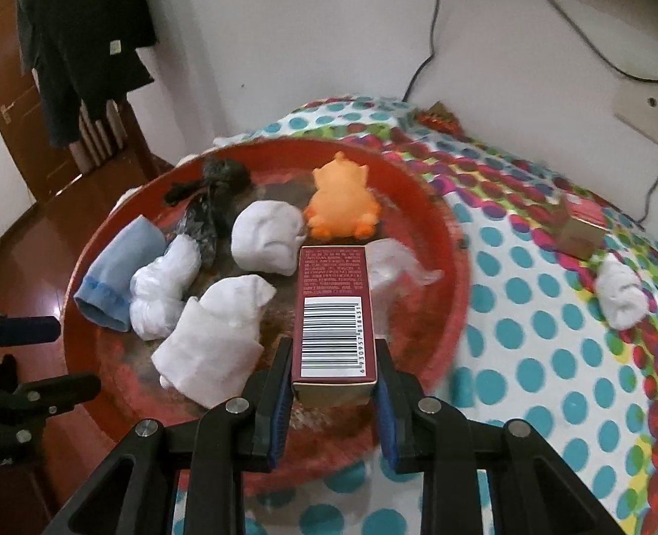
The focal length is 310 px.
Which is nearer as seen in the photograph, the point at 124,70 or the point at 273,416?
the point at 273,416

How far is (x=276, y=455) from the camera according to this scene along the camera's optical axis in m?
0.07

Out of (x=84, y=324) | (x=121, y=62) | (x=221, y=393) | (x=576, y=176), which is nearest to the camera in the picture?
(x=221, y=393)

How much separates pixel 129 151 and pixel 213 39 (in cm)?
202.4

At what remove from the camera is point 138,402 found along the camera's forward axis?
16.7cm

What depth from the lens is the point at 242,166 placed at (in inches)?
11.60

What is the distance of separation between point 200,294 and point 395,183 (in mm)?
192

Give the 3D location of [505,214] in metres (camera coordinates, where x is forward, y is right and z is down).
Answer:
(0.261, 0.173, -0.052)

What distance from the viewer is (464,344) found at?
0.604 ft

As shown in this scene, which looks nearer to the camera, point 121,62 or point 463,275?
point 463,275

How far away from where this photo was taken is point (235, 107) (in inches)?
28.52

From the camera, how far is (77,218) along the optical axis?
4.941 ft

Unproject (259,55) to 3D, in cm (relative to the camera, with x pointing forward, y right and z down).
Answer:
(53.7, -15.4, -46.3)

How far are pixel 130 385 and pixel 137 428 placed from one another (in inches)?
6.06

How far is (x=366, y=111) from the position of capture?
0.38 metres

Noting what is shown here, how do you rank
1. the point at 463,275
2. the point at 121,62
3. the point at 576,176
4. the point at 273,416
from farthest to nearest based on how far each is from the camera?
the point at 121,62, the point at 576,176, the point at 463,275, the point at 273,416

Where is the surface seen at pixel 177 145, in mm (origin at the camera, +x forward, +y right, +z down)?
(1215, -704, -566)

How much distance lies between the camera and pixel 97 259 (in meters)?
0.20

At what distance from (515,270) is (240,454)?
0.24m

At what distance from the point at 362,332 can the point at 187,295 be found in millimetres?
176

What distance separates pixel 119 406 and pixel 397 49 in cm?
52.2

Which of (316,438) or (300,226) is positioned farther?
(300,226)

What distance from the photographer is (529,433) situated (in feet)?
0.19
